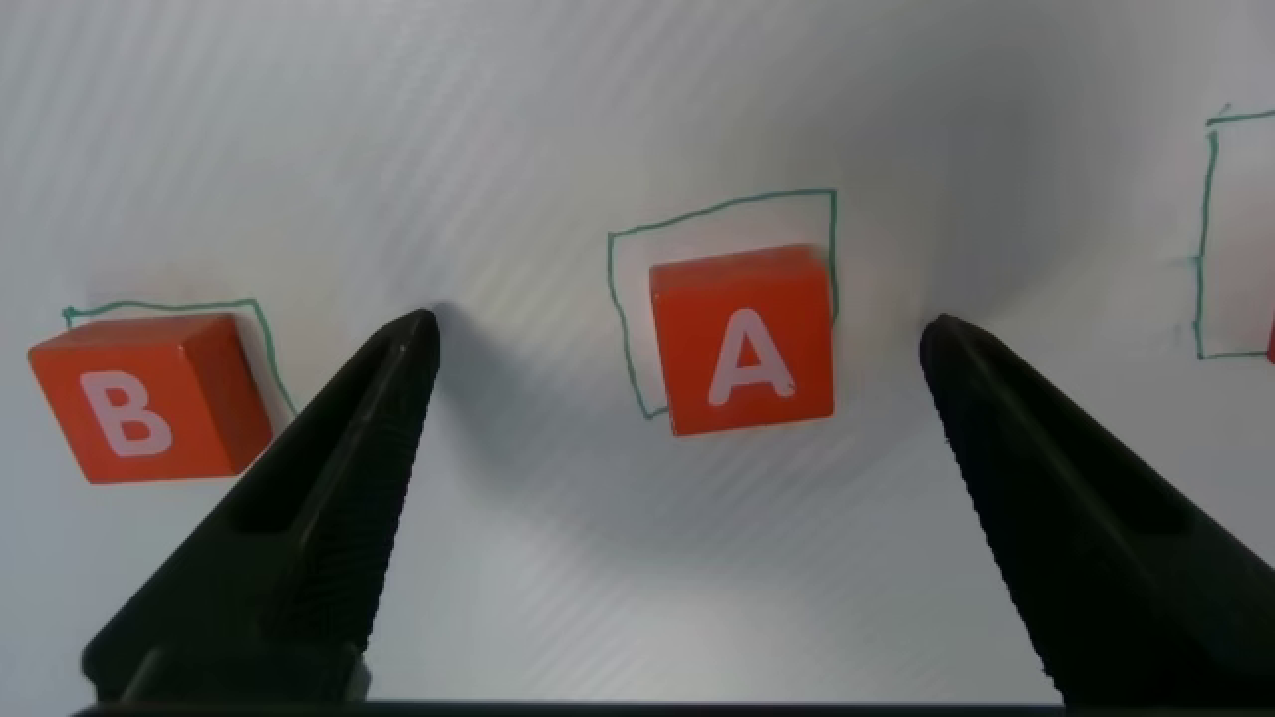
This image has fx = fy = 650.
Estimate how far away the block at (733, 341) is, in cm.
11.0
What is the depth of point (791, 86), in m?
0.108
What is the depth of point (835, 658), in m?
0.160
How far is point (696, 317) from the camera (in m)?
0.110
